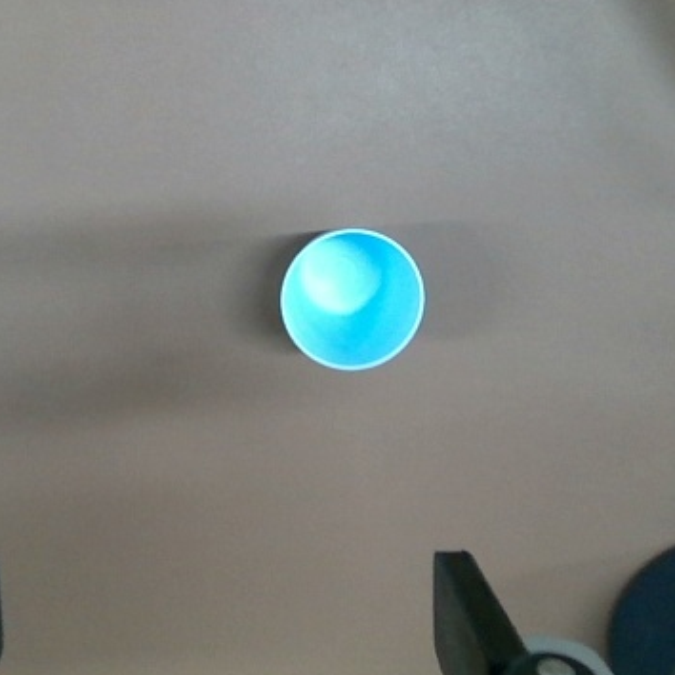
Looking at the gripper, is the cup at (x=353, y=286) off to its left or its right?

right

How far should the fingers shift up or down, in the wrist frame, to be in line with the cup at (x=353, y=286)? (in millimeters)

30 mm up

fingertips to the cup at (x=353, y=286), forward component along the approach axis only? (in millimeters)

300 mm

